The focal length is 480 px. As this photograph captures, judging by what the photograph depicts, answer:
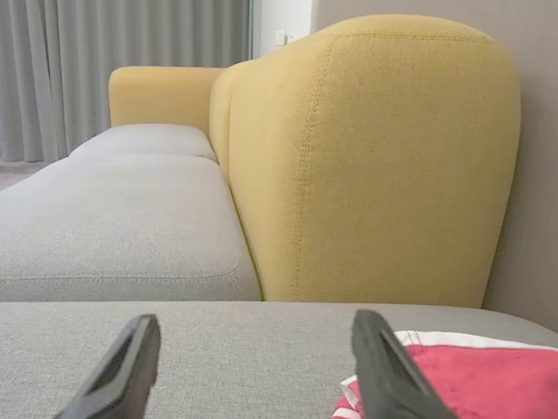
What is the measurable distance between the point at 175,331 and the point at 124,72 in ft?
9.150

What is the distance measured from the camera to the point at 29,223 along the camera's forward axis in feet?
2.471

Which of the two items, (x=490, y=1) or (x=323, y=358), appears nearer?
(x=323, y=358)

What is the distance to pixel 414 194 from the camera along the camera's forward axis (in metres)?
0.617

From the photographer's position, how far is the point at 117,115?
9.620ft

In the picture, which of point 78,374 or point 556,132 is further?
point 556,132

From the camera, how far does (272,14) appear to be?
2.692 metres

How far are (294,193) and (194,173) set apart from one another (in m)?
0.714

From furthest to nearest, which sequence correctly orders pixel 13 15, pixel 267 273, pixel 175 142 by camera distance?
pixel 13 15
pixel 175 142
pixel 267 273

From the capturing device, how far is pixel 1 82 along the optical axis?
3451mm

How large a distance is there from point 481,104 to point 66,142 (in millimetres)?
3539

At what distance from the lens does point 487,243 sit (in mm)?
660

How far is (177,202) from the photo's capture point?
0.950 m

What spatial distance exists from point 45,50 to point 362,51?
348.2 centimetres

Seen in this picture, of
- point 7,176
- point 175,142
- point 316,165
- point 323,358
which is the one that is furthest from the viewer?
point 7,176

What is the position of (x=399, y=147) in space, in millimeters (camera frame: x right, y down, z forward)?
(144, -72, 601)

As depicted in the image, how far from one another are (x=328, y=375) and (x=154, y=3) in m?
3.646

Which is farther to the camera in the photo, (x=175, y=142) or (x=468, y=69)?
(x=175, y=142)

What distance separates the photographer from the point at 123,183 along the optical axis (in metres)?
1.074

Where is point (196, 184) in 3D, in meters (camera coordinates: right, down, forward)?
(-0.197, -0.058, 1.156)

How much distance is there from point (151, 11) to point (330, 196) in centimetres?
336.4

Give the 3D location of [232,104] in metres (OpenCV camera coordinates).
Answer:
(-0.145, -0.318, 1.536)

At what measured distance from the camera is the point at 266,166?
29.76 inches
